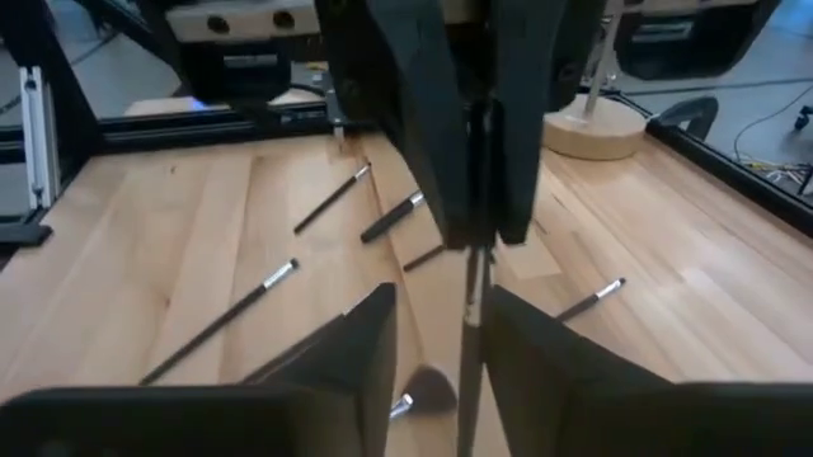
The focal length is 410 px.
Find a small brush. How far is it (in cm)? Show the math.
Position in the image: (427, 399)
Opposite edges: (418, 367), (424, 414)
Span in pixels = √((424 − 418)² + (414 − 367)²) = 47 px
Actual span ≈ 3.0 cm
Depth = focal length × actual span ÷ span in pixels = 410 × 3.0 ÷ 47 = 26.2 cm
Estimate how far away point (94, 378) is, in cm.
26.7
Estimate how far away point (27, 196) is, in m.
0.427
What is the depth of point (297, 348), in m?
0.287
